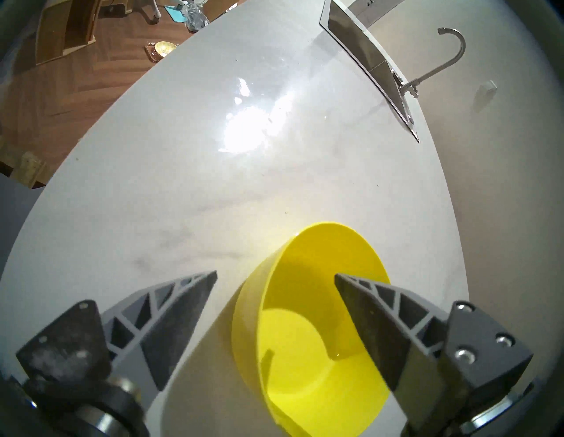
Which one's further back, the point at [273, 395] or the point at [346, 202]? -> the point at [346, 202]
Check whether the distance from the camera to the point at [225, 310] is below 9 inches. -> yes
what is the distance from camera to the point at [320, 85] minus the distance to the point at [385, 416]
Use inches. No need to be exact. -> 4 inches
